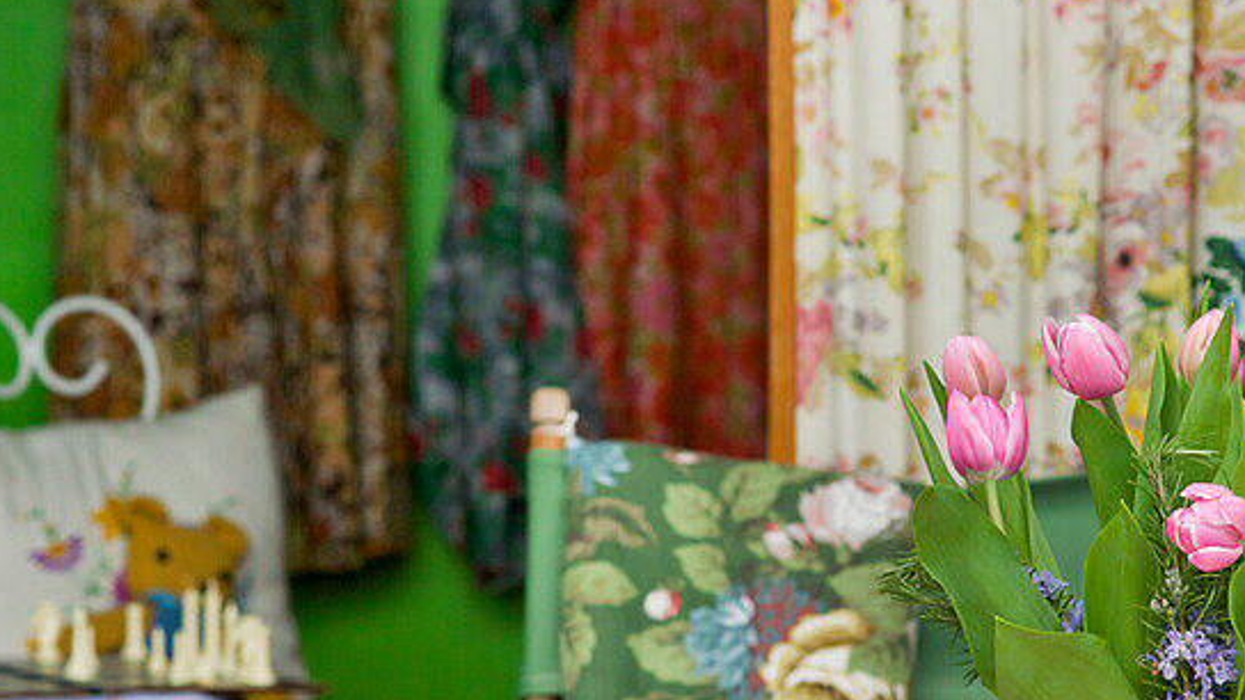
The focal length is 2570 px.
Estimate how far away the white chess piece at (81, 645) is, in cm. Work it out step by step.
Endpoints: (82, 608), (74, 681)
Actual size ≈ 8.5 cm
Size in pixels = √((82 − 74)² + (681 − 608)²) = 73 px
Distance = focal length × actual size / size in pixels = 2570 × 8.5 / 73 = 299.2 cm
